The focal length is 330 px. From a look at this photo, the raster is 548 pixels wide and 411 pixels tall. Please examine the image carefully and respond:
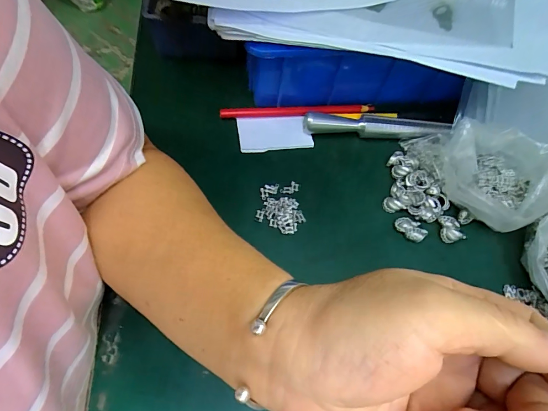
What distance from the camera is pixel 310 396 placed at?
0.119 metres

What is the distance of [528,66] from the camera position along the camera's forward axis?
0.858 feet

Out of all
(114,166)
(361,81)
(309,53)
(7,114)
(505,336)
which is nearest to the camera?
(505,336)

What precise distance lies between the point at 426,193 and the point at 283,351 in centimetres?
24.6

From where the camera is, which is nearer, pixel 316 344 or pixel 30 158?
pixel 316 344

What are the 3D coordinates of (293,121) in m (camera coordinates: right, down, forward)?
(0.021, -0.089, 0.346)

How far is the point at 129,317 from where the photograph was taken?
0.257 metres

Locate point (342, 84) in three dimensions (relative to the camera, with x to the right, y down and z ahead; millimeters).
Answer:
(74, -131, 356)

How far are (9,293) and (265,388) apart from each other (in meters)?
0.114

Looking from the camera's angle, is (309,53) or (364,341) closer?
(364,341)

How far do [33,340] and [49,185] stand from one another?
0.074m

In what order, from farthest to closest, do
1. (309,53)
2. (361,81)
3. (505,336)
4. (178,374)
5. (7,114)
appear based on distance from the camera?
(361,81) → (309,53) → (178,374) → (7,114) → (505,336)

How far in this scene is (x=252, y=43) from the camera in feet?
0.894

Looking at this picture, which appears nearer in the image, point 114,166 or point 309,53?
point 114,166

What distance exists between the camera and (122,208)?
0.632 ft

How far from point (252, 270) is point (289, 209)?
0.155 m

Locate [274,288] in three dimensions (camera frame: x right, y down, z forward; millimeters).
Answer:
(0, 36, 143)

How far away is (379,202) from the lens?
31.5cm

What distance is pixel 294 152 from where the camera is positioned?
337mm

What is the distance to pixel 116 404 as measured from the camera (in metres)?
0.232

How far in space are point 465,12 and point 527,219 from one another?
7.16 inches

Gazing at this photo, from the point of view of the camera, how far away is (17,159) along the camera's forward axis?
0.144 metres

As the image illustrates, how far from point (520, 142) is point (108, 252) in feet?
1.107
